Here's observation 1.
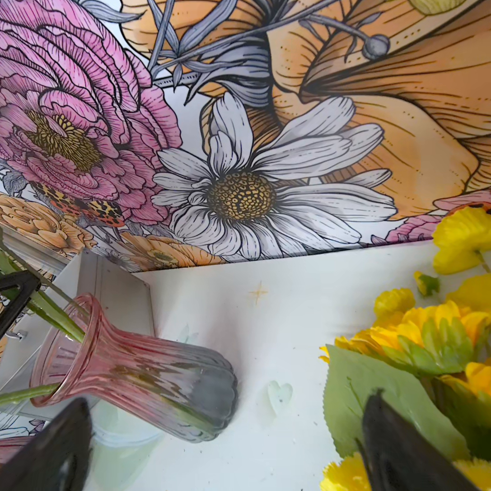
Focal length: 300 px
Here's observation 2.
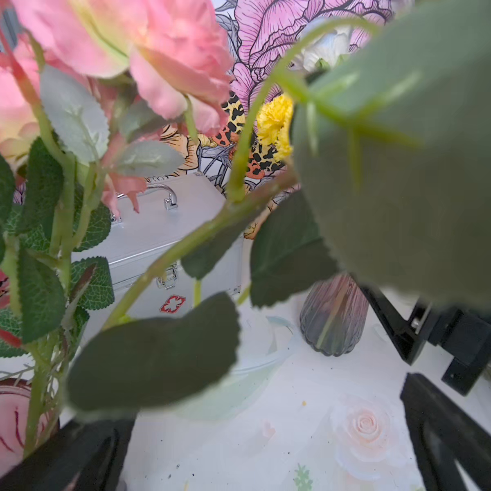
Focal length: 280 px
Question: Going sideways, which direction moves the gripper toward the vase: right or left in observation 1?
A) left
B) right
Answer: A

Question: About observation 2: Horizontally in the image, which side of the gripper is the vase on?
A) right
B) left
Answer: A

